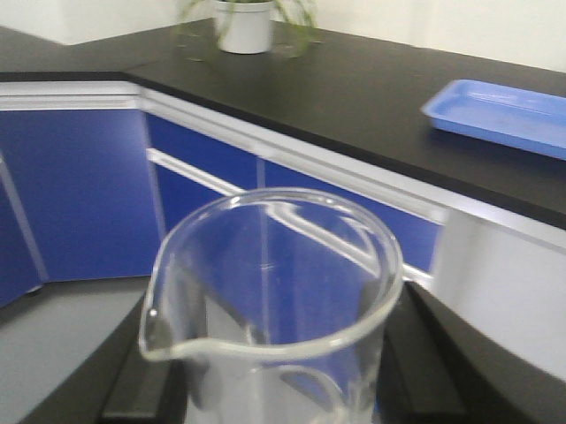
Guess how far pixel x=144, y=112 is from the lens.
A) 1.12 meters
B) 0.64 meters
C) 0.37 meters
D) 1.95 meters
A
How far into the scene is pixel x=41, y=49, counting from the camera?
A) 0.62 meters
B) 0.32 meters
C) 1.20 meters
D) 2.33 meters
C
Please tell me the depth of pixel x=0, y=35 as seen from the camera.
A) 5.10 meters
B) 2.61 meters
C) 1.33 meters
C
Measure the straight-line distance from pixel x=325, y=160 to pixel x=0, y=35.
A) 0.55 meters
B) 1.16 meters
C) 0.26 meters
B
